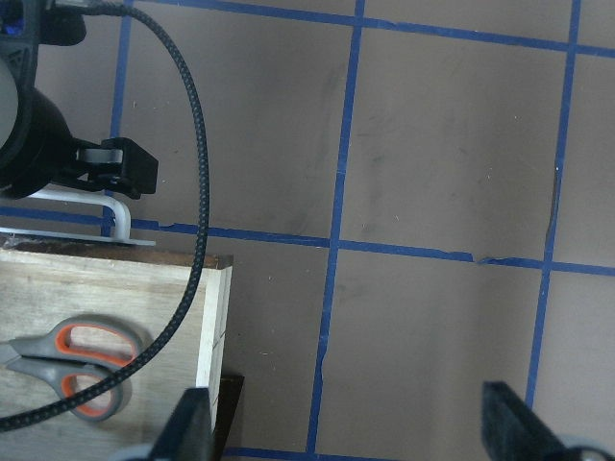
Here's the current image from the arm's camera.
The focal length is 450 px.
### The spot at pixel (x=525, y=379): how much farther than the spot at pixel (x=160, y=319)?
13.7 cm

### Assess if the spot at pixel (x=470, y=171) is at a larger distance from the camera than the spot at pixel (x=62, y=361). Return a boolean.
true

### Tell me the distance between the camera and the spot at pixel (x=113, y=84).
47.3 cm

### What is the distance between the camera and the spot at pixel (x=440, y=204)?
49.2 cm

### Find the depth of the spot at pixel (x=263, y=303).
48.9 cm

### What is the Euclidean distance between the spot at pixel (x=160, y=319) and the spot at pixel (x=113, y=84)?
26.6 cm

